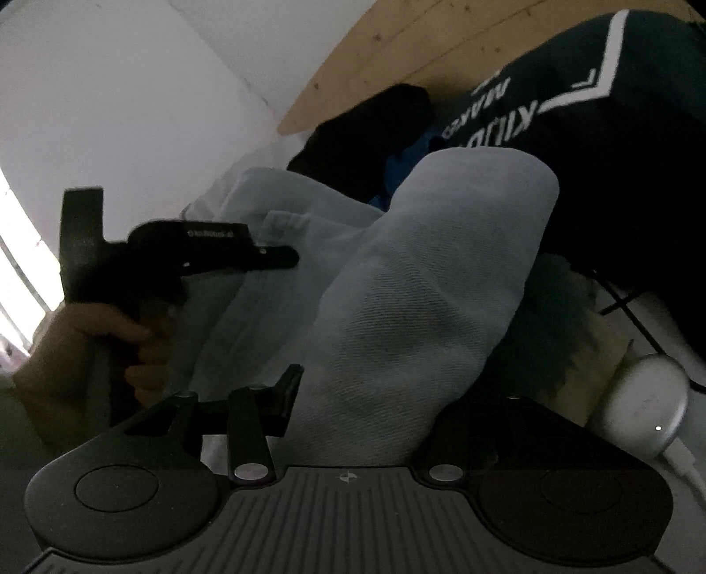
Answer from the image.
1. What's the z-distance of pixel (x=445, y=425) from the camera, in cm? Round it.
roughly 8 cm
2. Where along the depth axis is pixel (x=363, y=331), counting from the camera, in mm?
roughly 93 mm
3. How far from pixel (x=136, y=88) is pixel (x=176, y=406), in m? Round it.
roughly 1.43 m
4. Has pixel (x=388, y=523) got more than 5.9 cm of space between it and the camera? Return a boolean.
false
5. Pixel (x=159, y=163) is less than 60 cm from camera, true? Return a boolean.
false
